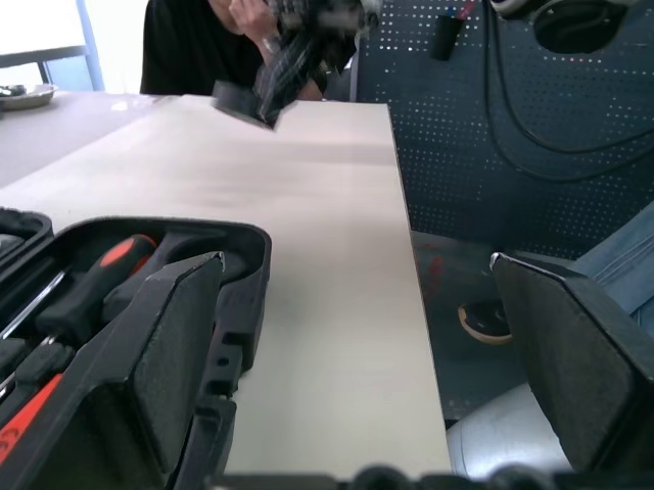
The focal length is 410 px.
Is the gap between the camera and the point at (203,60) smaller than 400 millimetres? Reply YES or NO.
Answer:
NO
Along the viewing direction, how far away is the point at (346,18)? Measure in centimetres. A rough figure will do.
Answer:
I'd say 25 centimetres.
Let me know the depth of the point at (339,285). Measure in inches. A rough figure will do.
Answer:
Roughly 10 inches.
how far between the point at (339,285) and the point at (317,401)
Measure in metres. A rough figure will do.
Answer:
It comes to 0.09 metres.
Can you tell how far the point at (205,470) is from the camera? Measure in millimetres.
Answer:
Roughly 130 millimetres.
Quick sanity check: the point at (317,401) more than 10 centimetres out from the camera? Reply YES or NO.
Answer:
YES
